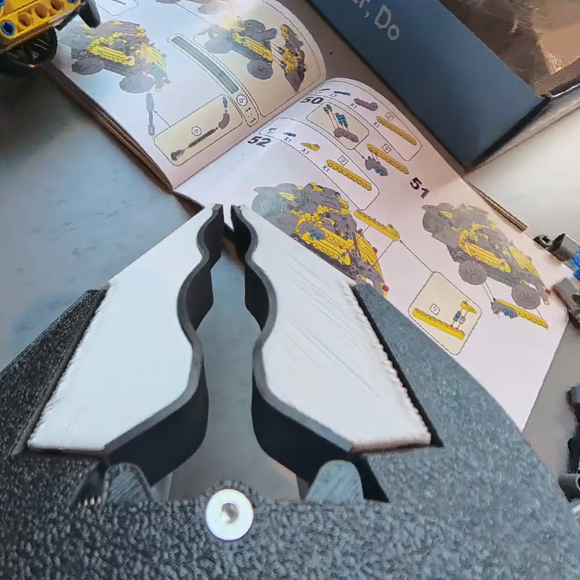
**quick check: the surface at (321, 442) or the surface at (533, 329) closer to cam?**
The surface at (321, 442).

**Camera-wise, the surface at (58, 350) or the surface at (212, 439), which is closer?**
The surface at (58, 350).

**At what distance from the camera does the surface at (419, 306) appear, in inches? A rough figure will do.**
8 in.

**Identify whichever of the surface at (419, 324) and the surface at (351, 451) lies farther from the camera.**
The surface at (419, 324).

**Judging from the image, how far is the surface at (419, 306) from the surface at (212, 439), in inches? A rough figure will do.**
4 in.

**Calculate the distance from the surface at (533, 329) to the surface at (351, 451). Report lengths in inches. A rough figure will do.**
7 in.

